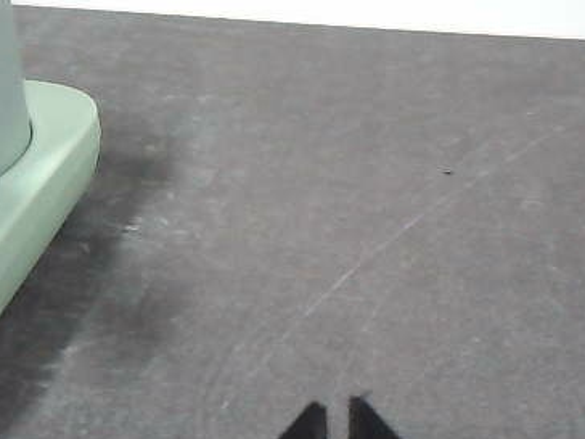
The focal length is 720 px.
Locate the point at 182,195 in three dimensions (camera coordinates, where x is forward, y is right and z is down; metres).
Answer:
(0.417, -0.062, -0.014)

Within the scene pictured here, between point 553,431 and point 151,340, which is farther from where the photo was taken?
point 151,340

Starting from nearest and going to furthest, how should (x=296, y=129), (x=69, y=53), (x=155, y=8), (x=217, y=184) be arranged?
(x=217, y=184), (x=296, y=129), (x=69, y=53), (x=155, y=8)

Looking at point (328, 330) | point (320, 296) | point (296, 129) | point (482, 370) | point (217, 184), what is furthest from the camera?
point (296, 129)

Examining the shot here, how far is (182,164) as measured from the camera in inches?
17.66

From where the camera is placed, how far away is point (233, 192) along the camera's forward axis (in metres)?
0.421

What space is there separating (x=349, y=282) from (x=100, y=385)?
125mm

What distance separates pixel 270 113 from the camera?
518 millimetres

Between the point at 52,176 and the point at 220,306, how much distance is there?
0.304 ft

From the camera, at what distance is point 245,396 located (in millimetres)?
284

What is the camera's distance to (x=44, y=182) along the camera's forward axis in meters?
0.317

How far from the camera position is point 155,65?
1.940ft

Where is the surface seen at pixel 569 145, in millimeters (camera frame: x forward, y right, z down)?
(489, 189, -51)

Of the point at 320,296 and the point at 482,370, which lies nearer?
the point at 482,370

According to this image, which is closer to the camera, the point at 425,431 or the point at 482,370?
the point at 425,431

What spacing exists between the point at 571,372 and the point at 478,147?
0.216 m

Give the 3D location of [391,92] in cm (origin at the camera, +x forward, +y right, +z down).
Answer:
(56.3, 7.7, -9.8)

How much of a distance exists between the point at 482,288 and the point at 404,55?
1.108 feet

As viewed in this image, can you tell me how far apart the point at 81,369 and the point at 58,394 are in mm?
15

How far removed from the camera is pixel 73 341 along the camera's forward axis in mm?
310

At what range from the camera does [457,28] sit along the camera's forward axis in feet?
2.273

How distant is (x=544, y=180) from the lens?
1.455ft

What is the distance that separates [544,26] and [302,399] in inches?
20.85
